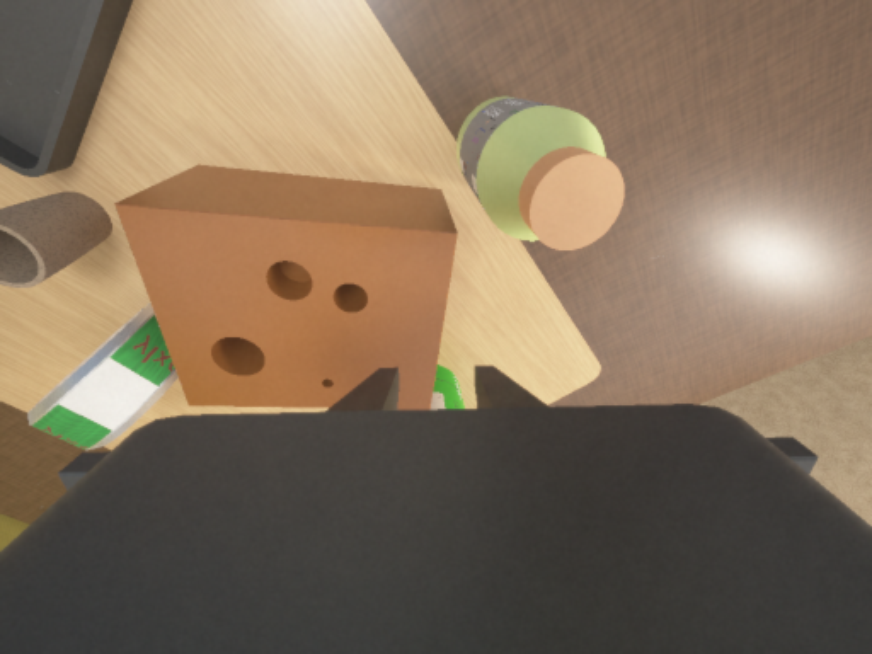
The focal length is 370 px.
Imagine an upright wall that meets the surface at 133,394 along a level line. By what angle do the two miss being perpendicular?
41 deg
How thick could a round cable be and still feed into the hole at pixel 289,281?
2 cm
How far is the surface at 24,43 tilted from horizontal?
0 deg
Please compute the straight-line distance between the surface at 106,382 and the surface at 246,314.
8 cm
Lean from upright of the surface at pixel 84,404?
69 deg
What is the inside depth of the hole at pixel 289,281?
2 cm
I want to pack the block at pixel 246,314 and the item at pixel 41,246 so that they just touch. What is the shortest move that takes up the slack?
5 cm
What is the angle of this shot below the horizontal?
55 deg
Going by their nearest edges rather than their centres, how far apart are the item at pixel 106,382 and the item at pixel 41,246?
4 cm
